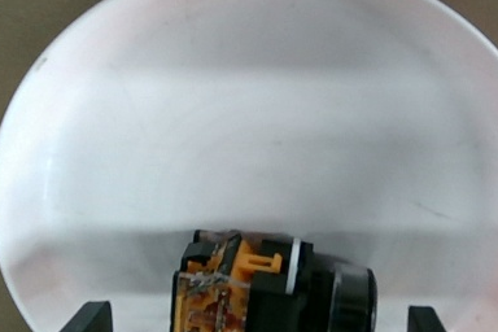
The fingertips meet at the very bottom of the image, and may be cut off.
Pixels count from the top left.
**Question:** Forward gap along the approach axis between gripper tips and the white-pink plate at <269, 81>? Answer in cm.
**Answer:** 0.9 centimeters

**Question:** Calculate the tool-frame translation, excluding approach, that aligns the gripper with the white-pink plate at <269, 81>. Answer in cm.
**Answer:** 0.2 centimeters right / 7.7 centimeters up

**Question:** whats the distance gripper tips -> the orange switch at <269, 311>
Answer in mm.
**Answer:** 3 millimeters

